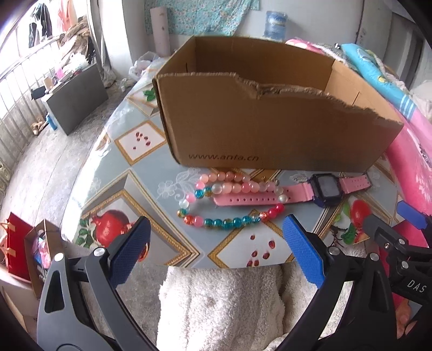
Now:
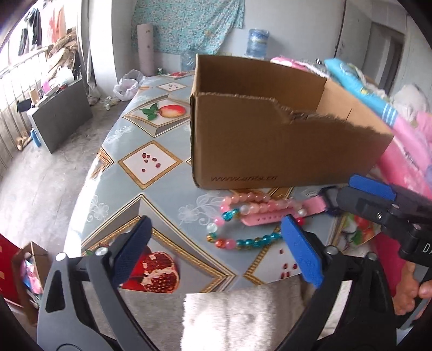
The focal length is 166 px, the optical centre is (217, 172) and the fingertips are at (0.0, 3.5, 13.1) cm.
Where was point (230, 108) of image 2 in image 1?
[191, 86]
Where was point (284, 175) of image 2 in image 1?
[267, 156]
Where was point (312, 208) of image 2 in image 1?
[298, 195]
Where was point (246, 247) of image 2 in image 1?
[214, 227]
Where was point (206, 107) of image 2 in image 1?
[167, 87]
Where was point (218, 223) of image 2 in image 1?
[189, 199]
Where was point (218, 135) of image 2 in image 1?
[185, 113]
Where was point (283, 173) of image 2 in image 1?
[266, 154]
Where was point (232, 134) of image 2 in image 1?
[199, 112]
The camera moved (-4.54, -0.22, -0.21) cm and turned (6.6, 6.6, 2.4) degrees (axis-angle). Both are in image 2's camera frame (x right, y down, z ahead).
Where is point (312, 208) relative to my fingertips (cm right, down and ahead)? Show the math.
In image 1: (298, 195)
Lens distortion: too large to triangulate
Depth by eye ≈ 17.7 cm
Right of the camera ≈ 11.8 cm
Down from the camera ≈ 4.5 cm
Offset = (right, down, depth) − fingertips = (11.8, 4.5, 17.7) − (0.0, 3.5, 13.1) = (11.8, 1.0, 4.6) cm
Between the fingers? no
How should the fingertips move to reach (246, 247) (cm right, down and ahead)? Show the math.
In image 1: (214, 227)
Lens distortion: small
With the camera's turn undone = (214, 227) rotated by (-6.6, -6.6, -2.4) degrees = (197, 250)
Disparity in x = 197 − 246 = -49 px
Pixels from centre = 197 − 217 = -20 px
Depth = (focal length × move right − pixels from centre × move ahead) ÷ disparity = (166 × (-4.54) − (-20) × (-0.21)) ÷ (-49) = (-753.64 − 4.2) ÷ (-49) = -757.84 ÷ (-49) = 15.5 cm
Right of the camera ≈ 2.9 cm
Down from the camera ≈ 7.8 cm
Offset = (right, down, depth) − fingertips = (2.9, 7.8, 15.5) − (0.0, 3.5, 13.1) = (2.9, 4.3, 2.4) cm
Between the fingers? no
